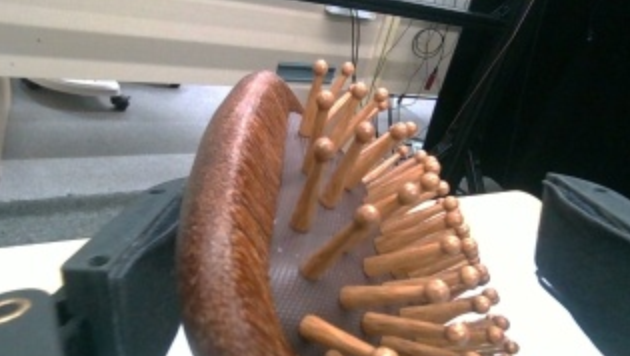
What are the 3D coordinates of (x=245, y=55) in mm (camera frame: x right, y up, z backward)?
(-211, 372, -1315)

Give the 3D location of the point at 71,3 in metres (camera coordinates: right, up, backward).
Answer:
(-0.590, 0.424, -1.056)

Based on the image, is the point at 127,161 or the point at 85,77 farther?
the point at 127,161

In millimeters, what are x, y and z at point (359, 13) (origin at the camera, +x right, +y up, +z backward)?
(139, 520, -1357)

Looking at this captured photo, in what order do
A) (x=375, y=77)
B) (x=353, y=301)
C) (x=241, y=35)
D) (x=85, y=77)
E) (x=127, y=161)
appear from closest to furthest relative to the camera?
1. (x=353, y=301)
2. (x=85, y=77)
3. (x=241, y=35)
4. (x=127, y=161)
5. (x=375, y=77)

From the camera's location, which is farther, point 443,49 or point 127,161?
point 443,49

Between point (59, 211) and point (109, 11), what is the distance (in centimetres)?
54.5

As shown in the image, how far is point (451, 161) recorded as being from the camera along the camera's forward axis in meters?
1.43

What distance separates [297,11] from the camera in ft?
4.23

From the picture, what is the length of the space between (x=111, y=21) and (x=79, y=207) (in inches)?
20.06

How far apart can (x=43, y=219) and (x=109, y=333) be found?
50.61 inches

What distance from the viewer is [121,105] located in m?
1.69

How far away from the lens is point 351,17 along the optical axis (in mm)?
1367

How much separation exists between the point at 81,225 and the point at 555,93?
1441 millimetres

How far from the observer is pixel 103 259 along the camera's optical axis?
6.5 centimetres

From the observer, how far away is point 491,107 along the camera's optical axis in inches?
52.04

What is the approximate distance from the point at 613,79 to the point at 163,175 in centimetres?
137.8

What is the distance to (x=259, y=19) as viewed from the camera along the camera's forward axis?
4.139ft

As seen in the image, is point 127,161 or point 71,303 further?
point 127,161

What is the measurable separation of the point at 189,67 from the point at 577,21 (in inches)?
44.80

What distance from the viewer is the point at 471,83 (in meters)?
1.33

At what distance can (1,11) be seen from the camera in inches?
39.76

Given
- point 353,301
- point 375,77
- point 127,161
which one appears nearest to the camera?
point 353,301
